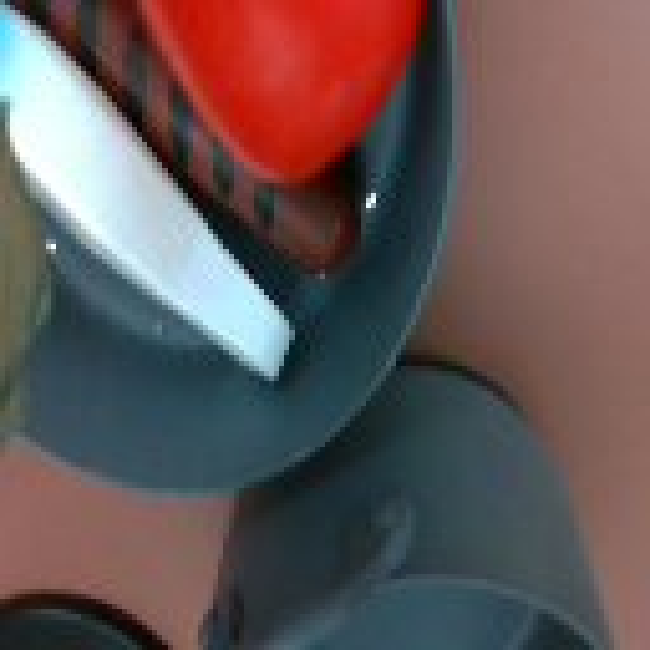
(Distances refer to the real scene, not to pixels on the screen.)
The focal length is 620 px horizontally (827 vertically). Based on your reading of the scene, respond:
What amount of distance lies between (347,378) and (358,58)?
57mm

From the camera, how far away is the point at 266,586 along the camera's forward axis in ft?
0.474

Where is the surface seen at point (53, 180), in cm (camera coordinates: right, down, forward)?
(-5.4, -2.3, 12.4)

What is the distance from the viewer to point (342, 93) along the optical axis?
0.109 m

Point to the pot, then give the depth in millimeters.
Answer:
(408, 571), 130 millimeters

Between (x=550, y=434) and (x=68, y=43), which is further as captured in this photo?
(x=550, y=434)

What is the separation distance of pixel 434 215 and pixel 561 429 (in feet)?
0.280

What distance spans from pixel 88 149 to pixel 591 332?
0.441 feet

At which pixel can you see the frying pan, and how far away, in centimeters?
(383,332), 13.8 centimeters

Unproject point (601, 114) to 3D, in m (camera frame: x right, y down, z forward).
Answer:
(0.068, -0.040, 0.154)

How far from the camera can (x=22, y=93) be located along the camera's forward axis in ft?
0.392

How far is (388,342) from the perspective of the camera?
13.4 centimetres

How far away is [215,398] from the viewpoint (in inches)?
6.43

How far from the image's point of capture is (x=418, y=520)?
136mm

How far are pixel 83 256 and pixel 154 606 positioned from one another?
0.092 metres

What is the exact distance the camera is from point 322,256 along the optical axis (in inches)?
5.67

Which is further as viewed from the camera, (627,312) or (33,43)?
(627,312)

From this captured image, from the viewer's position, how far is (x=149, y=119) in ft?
0.447
